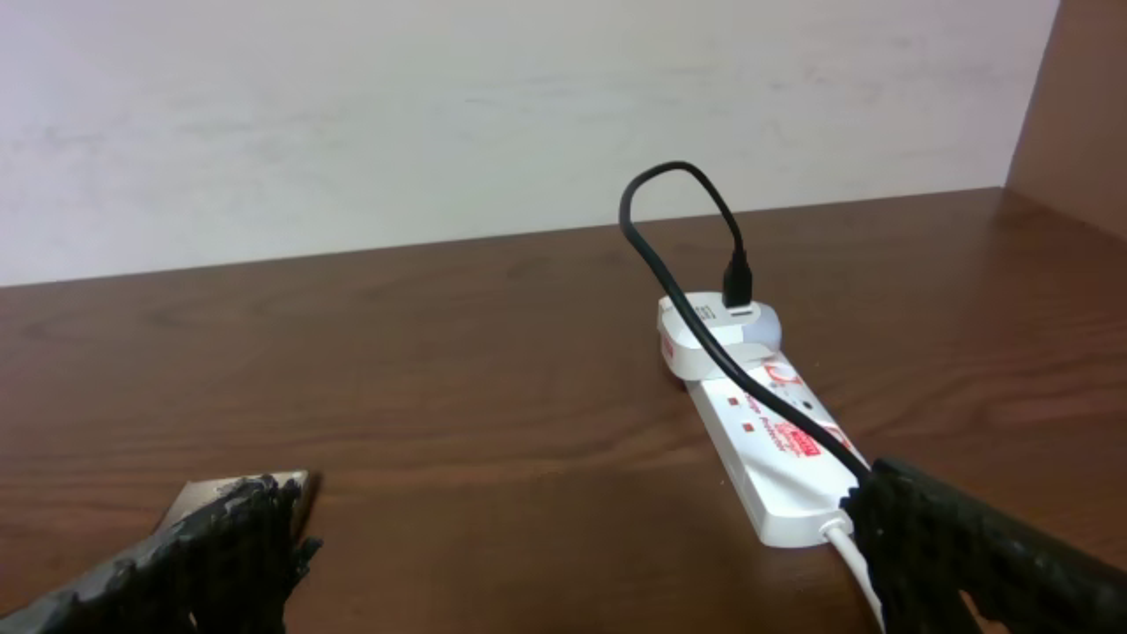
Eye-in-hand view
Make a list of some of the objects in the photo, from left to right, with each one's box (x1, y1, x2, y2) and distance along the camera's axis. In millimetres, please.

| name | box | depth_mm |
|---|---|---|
| black USB cable | [620, 162, 870, 483] | 336 |
| white plug adapter | [657, 292, 782, 380] | 333 |
| white plug adapter | [687, 354, 859, 548] | 272 |

